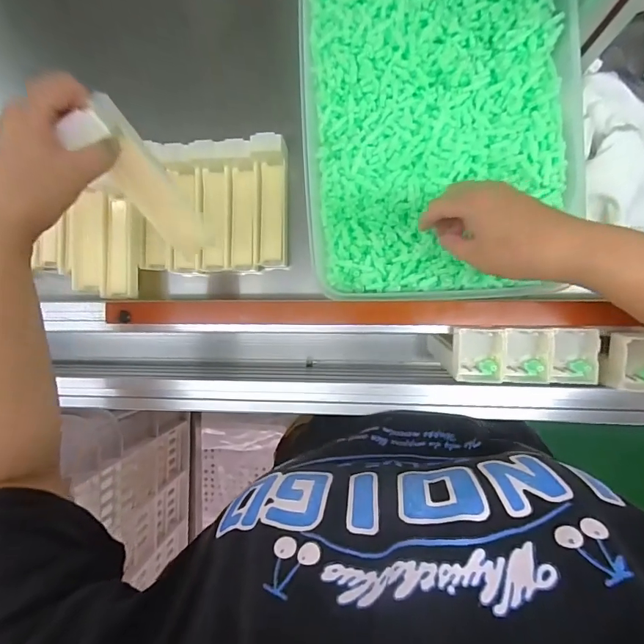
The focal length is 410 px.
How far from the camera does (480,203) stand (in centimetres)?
30.5

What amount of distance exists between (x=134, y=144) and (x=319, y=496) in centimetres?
28.7

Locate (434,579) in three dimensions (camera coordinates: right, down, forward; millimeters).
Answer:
(53, 121, 193)

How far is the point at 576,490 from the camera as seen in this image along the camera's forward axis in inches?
8.84

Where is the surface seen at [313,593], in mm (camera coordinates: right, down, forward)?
(-4, 130, 198)

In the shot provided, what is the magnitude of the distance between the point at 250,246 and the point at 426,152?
218 millimetres

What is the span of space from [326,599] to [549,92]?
44.7 centimetres

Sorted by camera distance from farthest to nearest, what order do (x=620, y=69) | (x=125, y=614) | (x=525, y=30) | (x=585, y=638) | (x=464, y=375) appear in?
(x=620, y=69) → (x=525, y=30) → (x=464, y=375) → (x=125, y=614) → (x=585, y=638)

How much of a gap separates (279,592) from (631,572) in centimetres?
15.8

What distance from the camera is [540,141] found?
38.6 cm

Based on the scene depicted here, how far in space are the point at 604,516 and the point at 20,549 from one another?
0.305 meters

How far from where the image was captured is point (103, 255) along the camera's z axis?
0.478m

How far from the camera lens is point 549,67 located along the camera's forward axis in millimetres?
386

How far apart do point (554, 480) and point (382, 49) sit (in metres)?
0.398

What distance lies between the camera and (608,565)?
0.186 m

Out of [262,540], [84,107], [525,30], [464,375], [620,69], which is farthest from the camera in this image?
[620,69]

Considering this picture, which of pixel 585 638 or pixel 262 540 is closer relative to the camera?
pixel 585 638

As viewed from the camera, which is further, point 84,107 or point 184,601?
point 84,107

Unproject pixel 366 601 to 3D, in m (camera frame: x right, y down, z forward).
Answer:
(0.021, 0.131, 0.194)

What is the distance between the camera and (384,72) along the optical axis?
1.334 ft

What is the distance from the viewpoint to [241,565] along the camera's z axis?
0.694 feet

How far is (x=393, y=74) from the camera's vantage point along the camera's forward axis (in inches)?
16.09
